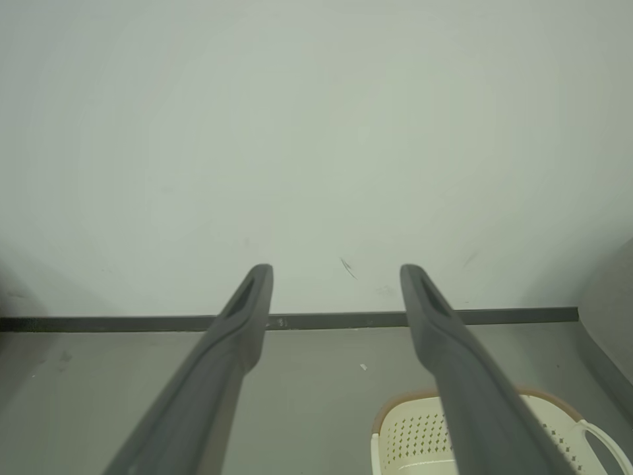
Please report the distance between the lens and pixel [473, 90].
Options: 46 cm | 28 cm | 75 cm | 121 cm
46 cm
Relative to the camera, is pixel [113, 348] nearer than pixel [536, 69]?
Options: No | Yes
No
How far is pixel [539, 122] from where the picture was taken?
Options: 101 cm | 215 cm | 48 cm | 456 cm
48 cm
